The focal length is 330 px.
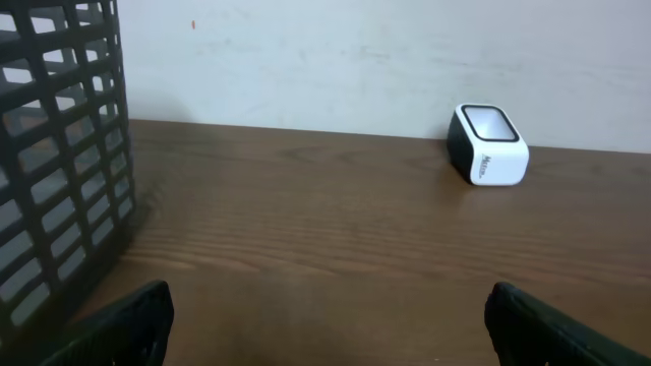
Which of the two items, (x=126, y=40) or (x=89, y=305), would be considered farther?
(x=126, y=40)

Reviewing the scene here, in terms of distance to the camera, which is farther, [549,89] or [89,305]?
[549,89]

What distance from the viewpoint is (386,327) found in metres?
0.276

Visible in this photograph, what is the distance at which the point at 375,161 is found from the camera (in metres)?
0.534

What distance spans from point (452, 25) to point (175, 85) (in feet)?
1.552

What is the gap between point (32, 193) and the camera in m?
0.199

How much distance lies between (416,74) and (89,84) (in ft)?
1.560

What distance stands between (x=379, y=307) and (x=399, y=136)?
1.299 feet

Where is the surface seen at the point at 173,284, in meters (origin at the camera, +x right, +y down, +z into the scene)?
(-0.141, 0.091, 0.298)

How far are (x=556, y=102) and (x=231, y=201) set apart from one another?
590 millimetres

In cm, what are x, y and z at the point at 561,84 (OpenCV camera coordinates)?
(41.1, -17.4, 57.6)

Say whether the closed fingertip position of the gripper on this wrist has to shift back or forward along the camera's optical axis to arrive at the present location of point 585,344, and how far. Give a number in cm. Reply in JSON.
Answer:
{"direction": "back", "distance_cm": 3.5}

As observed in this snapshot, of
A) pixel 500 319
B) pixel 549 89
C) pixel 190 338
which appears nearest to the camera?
pixel 500 319

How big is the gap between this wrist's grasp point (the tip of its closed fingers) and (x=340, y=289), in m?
0.222

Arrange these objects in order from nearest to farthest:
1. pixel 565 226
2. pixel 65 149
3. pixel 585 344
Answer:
1. pixel 585 344
2. pixel 65 149
3. pixel 565 226

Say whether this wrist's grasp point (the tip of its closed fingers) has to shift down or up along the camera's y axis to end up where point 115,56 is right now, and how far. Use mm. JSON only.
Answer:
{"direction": "up", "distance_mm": 134}

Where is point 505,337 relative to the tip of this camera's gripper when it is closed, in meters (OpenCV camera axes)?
(0.047, 0.006, -0.010)

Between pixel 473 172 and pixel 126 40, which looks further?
pixel 126 40

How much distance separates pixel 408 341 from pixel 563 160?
51.4cm

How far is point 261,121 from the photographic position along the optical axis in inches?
23.94

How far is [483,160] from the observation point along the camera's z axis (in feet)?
1.515

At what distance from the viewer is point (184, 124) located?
60.3 cm

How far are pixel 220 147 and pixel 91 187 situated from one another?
28.0 cm

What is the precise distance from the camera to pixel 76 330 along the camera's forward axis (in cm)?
6.6

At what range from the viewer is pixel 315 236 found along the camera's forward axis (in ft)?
1.208

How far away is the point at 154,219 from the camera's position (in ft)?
1.222

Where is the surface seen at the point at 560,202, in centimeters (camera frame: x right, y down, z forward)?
(33.1, 2.7, 46.6)
